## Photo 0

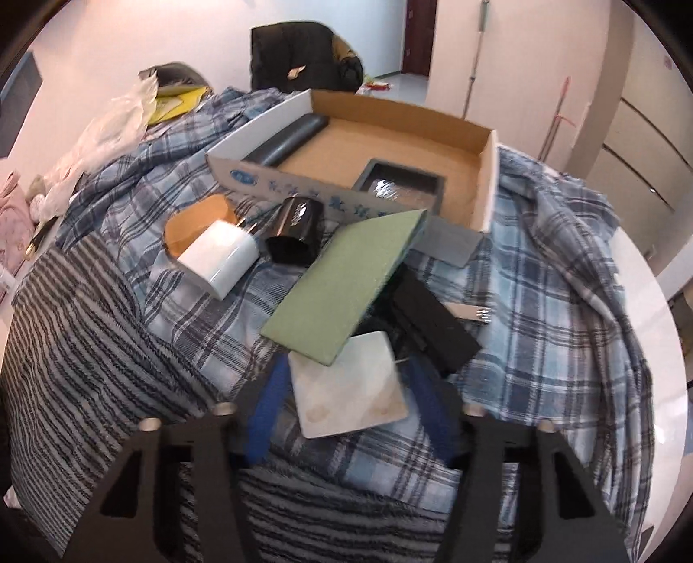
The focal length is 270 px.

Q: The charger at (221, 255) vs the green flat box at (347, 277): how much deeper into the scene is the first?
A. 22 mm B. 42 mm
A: A
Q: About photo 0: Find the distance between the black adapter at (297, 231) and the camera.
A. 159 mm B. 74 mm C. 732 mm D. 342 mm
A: A
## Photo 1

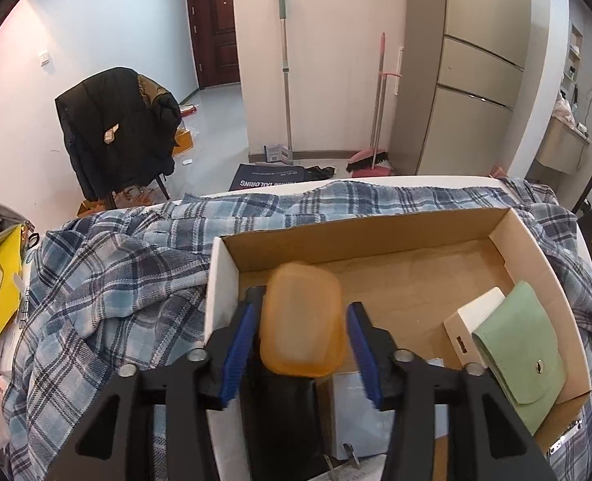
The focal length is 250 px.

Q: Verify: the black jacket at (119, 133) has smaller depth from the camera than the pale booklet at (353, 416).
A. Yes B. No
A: B
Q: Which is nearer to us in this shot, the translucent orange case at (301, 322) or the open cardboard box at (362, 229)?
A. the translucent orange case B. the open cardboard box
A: A
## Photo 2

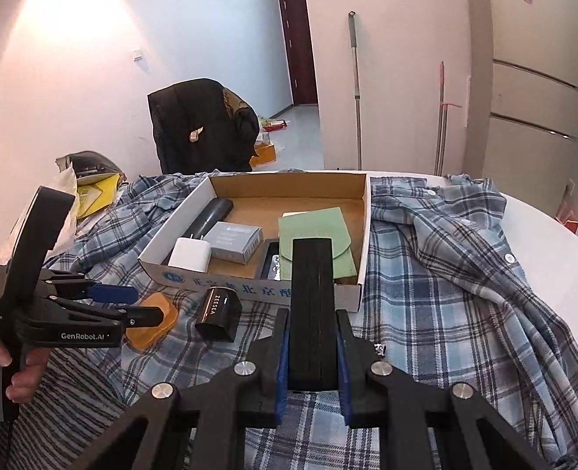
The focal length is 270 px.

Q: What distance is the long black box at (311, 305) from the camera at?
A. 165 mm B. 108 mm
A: B
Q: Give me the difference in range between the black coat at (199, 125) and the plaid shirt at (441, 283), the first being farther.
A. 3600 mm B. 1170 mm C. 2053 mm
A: B
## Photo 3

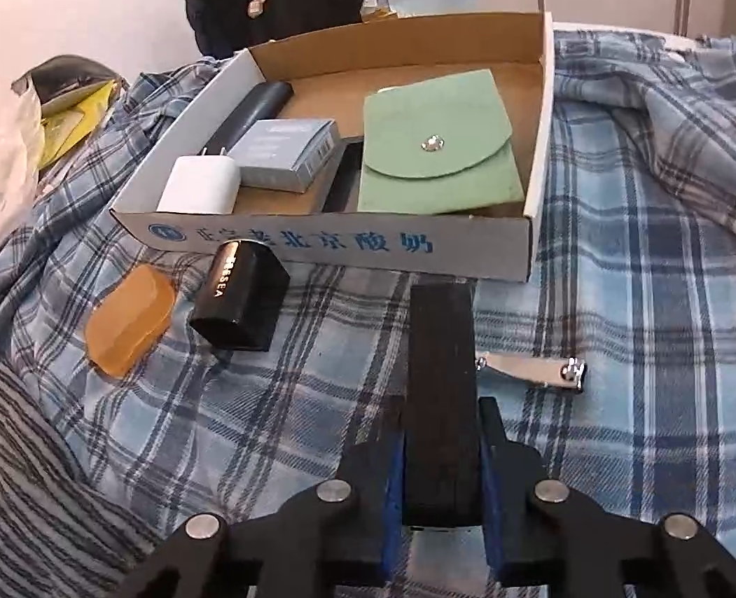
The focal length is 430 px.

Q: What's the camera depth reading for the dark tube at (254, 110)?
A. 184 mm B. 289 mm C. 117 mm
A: B
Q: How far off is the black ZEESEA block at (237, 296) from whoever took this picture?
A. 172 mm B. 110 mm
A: A
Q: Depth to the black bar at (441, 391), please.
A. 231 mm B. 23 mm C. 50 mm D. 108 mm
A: D
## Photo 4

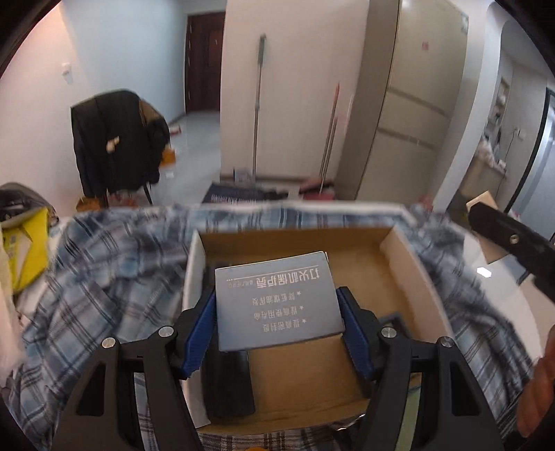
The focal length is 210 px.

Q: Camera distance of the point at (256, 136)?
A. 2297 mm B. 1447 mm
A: B
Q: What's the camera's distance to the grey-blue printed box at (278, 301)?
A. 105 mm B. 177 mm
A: A
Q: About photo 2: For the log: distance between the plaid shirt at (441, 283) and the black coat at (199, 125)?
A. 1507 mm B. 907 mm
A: A
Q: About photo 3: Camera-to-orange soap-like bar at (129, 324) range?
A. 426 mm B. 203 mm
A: B
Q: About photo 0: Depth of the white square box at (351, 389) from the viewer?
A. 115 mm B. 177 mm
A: A
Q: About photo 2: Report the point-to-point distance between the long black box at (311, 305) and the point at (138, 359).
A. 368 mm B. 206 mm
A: B
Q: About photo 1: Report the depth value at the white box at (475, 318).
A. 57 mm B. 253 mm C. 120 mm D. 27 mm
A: C
